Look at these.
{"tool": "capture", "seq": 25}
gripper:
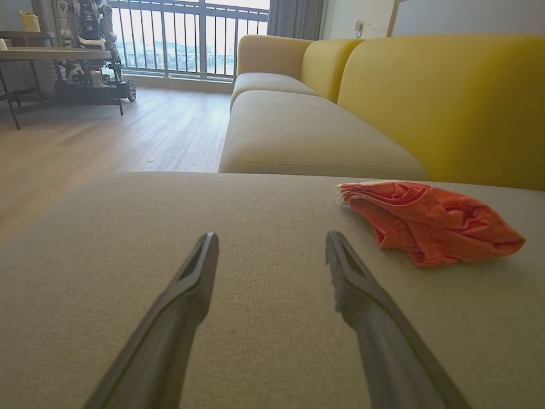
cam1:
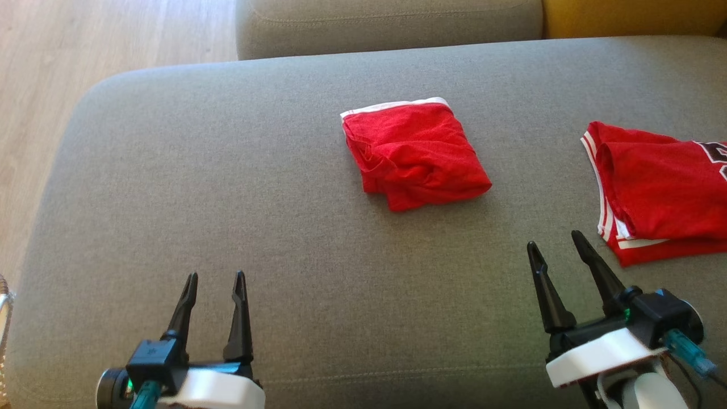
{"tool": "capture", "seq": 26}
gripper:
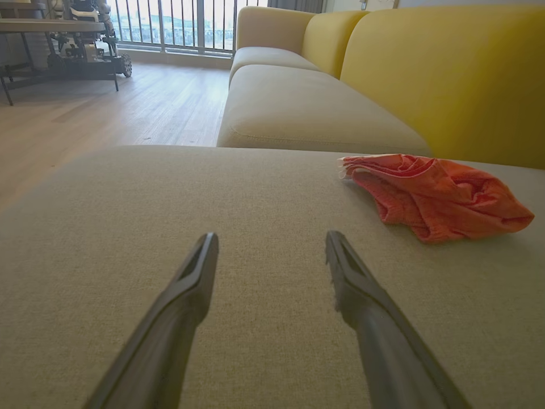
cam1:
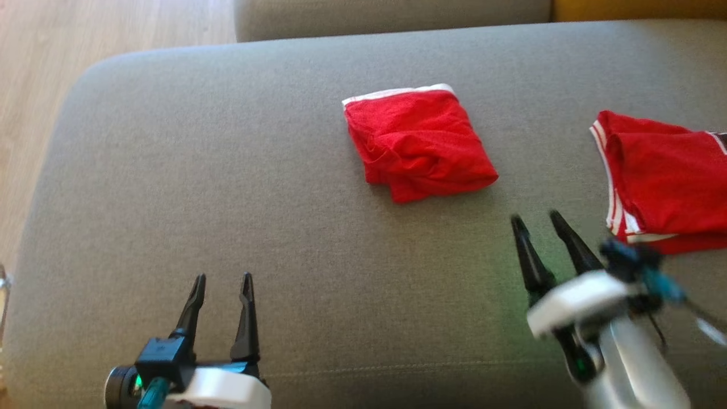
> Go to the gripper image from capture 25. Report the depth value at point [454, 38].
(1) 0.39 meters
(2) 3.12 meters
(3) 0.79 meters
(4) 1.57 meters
3
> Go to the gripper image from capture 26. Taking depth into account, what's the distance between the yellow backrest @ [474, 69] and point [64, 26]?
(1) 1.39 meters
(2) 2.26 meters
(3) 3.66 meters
2
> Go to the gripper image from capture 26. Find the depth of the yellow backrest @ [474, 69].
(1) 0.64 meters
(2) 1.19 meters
1
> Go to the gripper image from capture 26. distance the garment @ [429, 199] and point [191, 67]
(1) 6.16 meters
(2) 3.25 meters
2
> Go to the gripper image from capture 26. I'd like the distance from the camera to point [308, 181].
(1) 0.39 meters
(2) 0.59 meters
1
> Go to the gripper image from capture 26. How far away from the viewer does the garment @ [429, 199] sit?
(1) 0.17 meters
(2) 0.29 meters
2
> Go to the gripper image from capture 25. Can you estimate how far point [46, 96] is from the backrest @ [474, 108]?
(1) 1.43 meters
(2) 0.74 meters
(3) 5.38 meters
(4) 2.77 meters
4
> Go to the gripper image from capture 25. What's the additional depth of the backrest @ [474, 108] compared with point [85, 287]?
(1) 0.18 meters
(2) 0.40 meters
2
